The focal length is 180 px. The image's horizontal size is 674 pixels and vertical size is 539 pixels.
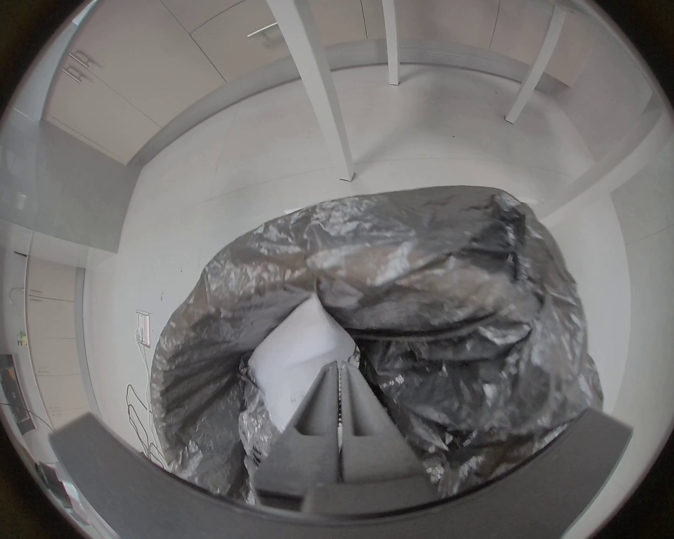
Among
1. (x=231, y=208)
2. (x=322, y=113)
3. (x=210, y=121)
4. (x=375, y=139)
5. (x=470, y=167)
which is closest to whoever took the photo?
(x=322, y=113)

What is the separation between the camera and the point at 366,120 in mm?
350

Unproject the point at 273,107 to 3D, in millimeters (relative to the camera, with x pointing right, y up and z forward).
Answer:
(-201, 504, 430)

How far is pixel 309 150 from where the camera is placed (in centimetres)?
36.6

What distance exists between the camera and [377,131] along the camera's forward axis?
1.115 feet

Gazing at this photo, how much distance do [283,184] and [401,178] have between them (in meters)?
0.243

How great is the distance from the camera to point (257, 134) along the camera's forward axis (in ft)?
1.374

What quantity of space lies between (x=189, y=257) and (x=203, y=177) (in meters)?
0.253

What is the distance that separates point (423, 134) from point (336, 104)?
24.6 centimetres

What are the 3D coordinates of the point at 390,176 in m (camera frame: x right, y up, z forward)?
(0.100, 0.177, 0.316)

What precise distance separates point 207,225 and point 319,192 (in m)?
0.304

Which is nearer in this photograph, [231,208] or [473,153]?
[473,153]

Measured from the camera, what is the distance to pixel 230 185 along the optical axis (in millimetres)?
403

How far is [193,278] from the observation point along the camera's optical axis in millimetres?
381

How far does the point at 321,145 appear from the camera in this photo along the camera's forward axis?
1.189 feet

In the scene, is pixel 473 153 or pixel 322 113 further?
pixel 473 153

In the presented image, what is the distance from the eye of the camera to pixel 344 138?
0.238 metres

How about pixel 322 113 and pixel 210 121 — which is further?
pixel 210 121

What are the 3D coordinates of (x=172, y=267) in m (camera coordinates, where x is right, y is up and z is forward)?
(-0.473, 0.006, 0.408)

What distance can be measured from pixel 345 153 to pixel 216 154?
470 millimetres

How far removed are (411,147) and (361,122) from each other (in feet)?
0.453

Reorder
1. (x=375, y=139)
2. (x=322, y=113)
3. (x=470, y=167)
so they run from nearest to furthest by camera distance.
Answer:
(x=322, y=113), (x=470, y=167), (x=375, y=139)

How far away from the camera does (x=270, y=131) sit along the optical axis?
1.339ft
